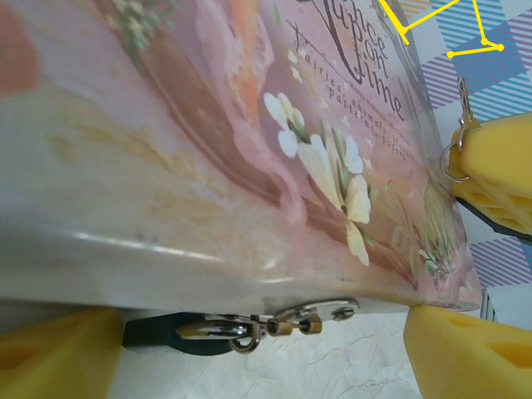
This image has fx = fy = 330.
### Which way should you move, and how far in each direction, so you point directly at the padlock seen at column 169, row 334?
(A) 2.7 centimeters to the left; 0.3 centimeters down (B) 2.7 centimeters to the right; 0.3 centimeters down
A

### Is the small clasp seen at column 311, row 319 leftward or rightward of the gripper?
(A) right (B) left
A

